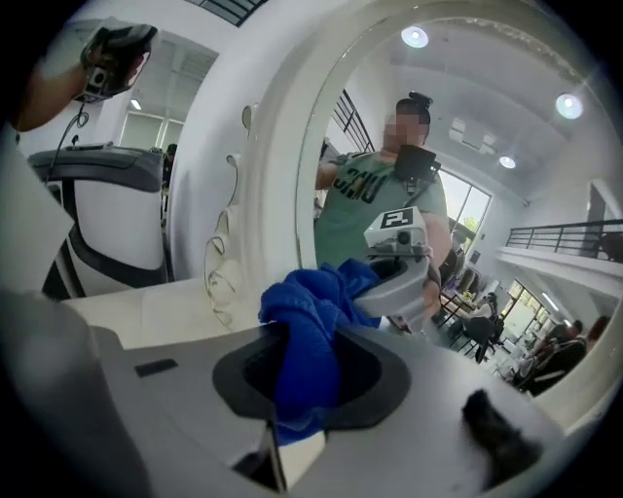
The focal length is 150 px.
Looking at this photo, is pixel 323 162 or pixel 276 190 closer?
pixel 276 190

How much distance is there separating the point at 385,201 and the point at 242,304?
0.561 metres

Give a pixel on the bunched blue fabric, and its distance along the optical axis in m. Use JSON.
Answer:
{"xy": [310, 327], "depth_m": 0.083}

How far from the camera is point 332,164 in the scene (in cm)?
68.4

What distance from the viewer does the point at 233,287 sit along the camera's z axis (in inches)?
6.49

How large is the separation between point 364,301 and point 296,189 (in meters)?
0.122

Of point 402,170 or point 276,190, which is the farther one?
point 402,170

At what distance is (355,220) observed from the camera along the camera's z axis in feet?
1.893

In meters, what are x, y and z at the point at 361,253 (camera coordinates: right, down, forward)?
(0.190, 0.022, 0.573)

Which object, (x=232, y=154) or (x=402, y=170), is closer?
(x=232, y=154)

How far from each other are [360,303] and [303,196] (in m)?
0.116

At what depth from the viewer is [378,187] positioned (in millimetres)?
540

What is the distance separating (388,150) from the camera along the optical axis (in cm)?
53.6

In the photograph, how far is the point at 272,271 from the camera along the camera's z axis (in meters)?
0.127

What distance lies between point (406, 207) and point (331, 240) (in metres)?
0.331

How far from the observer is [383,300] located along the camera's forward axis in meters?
0.128

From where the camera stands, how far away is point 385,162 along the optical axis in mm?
542

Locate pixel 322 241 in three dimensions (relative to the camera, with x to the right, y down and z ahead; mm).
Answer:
(40, -28, 678)
